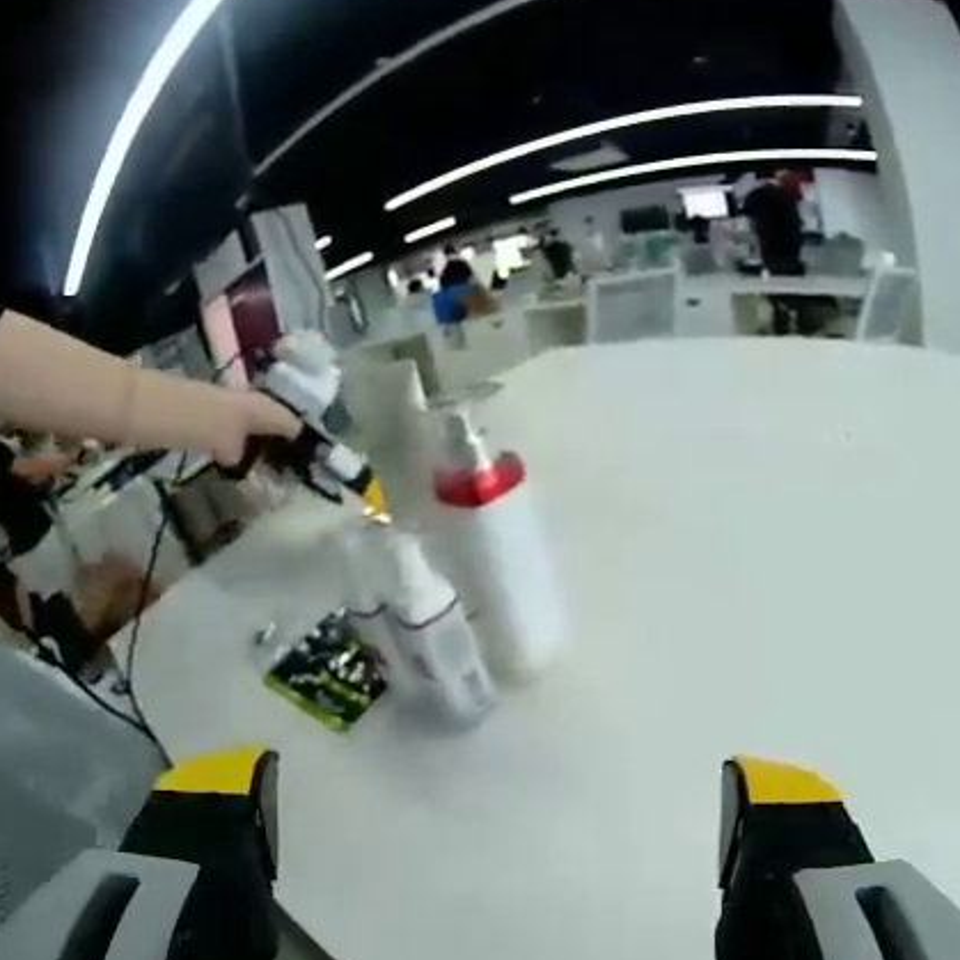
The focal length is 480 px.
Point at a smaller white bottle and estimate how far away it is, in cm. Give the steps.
Position in the image: (431, 624)
Edges: (396, 641), (464, 613)
Size in the image = √((464 - 396)² + (641 - 613)²) = 74 px
Real size ≈ 3.5 cm
Depth = focal length × real size / size in the image = 480 × 3.5 / 74 = 22.7 cm
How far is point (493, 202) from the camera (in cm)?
422.3
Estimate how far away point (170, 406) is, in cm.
30.4
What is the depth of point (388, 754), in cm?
24.7
